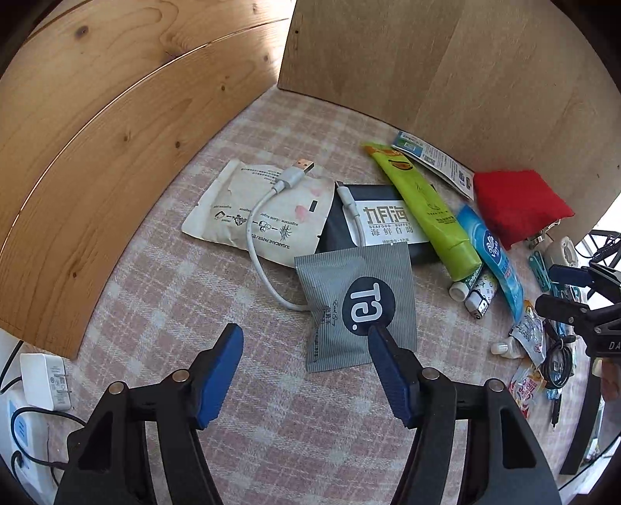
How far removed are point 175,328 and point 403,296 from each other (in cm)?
14.6

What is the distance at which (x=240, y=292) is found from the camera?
14.4 cm

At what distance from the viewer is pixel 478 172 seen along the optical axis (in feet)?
0.793

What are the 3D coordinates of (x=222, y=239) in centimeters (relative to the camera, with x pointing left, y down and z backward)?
(5.6, -0.9, -14.7)

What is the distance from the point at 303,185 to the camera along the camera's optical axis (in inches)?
6.39

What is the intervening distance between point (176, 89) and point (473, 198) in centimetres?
29.8

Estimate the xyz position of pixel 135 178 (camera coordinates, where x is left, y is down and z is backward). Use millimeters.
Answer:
(125, -55, -133)

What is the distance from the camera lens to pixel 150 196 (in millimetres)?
151

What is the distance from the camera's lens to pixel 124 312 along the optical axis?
12.3 centimetres

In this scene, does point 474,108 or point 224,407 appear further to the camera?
point 474,108

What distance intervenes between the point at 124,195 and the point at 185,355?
0.117 m

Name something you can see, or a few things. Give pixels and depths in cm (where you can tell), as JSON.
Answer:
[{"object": "dark round logo", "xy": [359, 301], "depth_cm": 14.1}, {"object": "pink checked table", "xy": [163, 295], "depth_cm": 13.3}, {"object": "white USB cable", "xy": [291, 176]}, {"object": "white label", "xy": [383, 225], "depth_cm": 16.7}]

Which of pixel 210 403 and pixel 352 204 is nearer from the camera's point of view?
pixel 210 403

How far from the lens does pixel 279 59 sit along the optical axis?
0.234 metres

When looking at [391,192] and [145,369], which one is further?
[391,192]

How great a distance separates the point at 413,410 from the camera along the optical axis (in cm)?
5.9

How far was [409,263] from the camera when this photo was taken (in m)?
0.145

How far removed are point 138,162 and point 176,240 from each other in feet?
0.219
